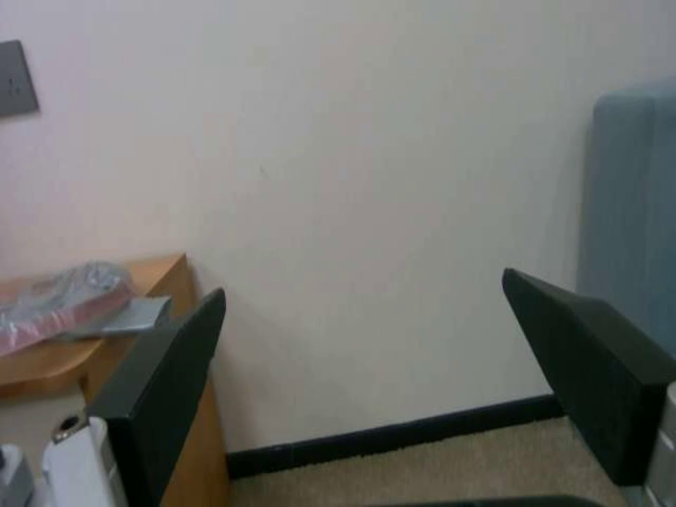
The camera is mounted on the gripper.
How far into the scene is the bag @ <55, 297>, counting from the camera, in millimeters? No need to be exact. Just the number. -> 436
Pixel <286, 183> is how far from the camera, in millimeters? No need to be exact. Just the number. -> 693
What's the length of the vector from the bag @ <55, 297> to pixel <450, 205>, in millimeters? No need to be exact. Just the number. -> 672
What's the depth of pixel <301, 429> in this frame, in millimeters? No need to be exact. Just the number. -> 832
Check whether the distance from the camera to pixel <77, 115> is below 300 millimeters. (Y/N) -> N
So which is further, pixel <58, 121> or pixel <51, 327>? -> pixel <58, 121>
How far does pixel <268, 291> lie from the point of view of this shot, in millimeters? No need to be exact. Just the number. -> 743
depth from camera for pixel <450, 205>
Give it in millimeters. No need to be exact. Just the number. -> 721
